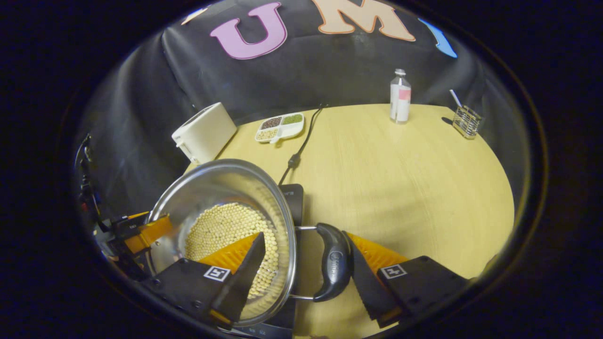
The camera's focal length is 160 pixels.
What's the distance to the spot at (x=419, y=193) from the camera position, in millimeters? 219
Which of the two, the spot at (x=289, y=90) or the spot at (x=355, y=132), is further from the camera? spot at (x=289, y=90)
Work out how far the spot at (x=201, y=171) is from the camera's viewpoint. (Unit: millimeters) 199
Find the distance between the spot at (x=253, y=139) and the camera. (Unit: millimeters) 454
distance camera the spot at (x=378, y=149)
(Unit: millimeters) 317
